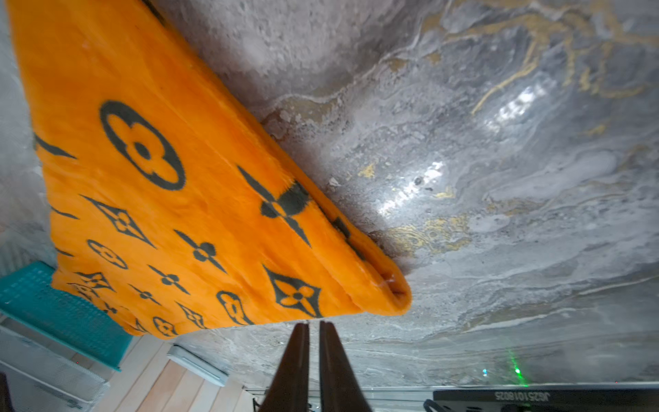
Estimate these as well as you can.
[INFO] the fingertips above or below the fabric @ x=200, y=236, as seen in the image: Below
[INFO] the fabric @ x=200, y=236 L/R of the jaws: Left
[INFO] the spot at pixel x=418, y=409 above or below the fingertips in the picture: Below
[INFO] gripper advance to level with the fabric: 4 inches
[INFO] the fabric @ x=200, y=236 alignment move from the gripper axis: 4 inches to the left, then 1 inch down
